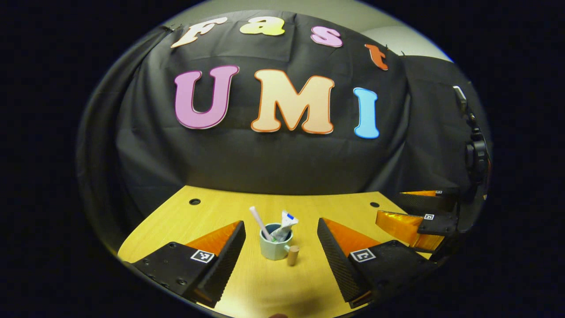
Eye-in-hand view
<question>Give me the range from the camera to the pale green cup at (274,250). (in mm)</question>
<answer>270</answer>
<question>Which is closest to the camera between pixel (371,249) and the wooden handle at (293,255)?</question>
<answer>pixel (371,249)</answer>
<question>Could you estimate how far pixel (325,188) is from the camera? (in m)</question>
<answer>0.658</answer>
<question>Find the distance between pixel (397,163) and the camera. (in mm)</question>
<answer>627</answer>
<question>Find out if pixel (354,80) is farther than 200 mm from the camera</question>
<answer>Yes.</answer>
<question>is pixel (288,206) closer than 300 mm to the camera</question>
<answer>No.</answer>
